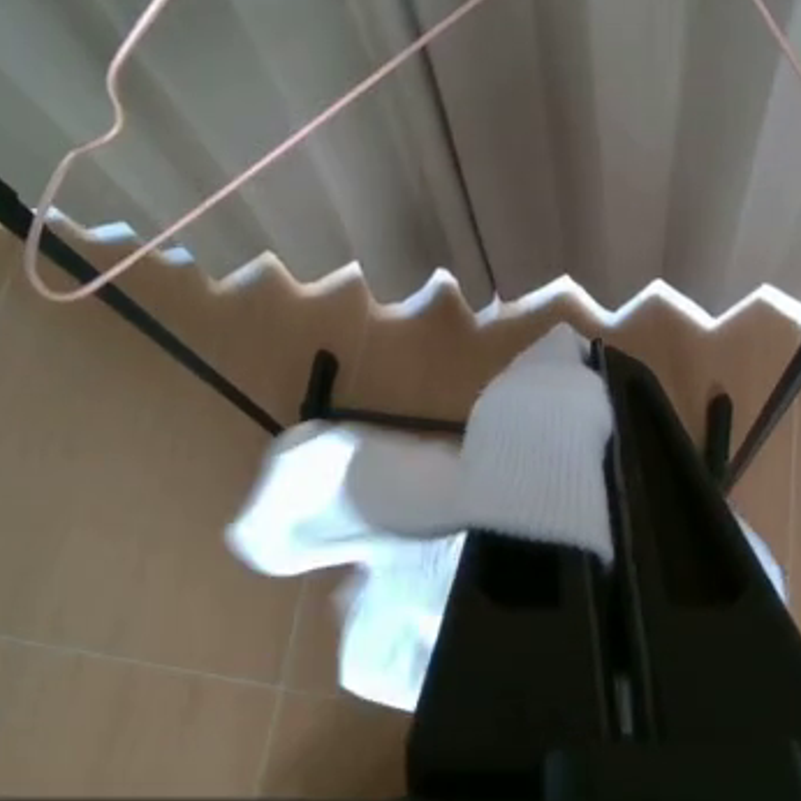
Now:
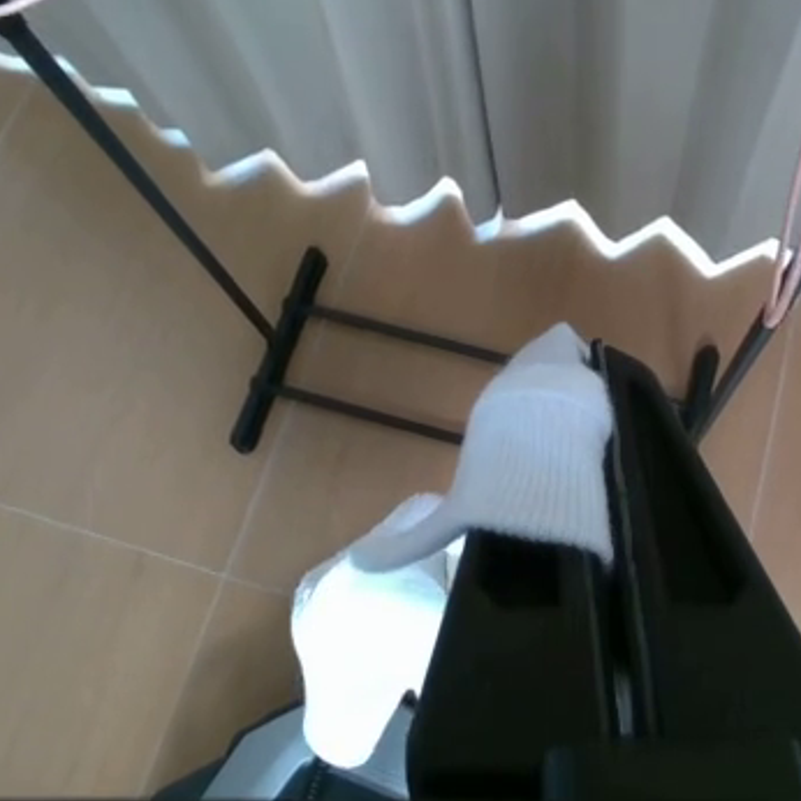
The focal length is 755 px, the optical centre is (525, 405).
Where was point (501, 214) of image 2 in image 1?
[498, 298]
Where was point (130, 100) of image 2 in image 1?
[128, 231]
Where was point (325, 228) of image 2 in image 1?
[330, 329]
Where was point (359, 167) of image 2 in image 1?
[354, 267]
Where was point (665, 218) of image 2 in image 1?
[658, 281]
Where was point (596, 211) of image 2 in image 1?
[589, 284]
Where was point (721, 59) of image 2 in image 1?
[694, 136]
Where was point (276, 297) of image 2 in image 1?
[292, 403]
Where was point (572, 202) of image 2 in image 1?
[566, 278]
